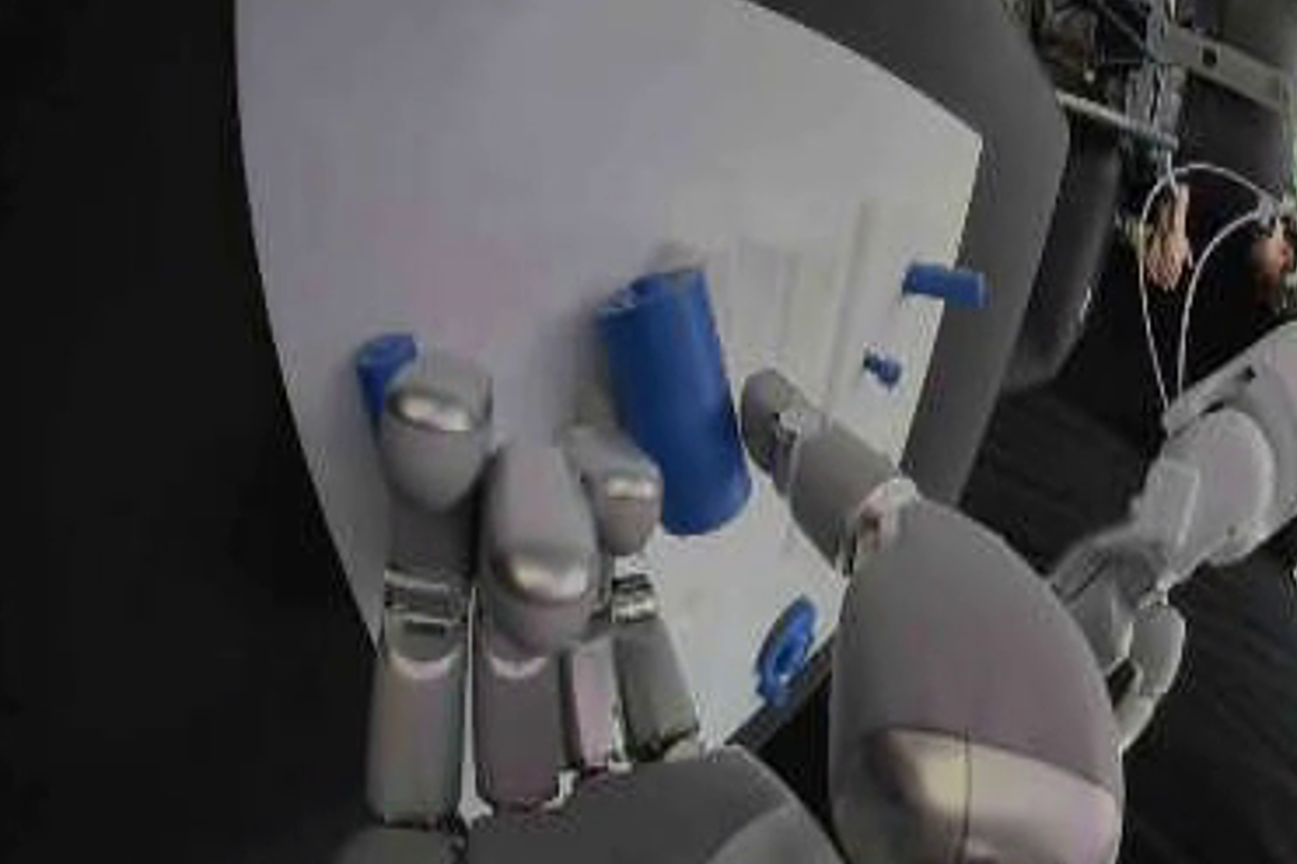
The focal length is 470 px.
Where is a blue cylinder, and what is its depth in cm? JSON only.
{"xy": [658, 334], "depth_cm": 11.6}
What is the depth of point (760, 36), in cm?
12.2
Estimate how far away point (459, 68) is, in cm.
7.7
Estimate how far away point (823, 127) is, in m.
0.155
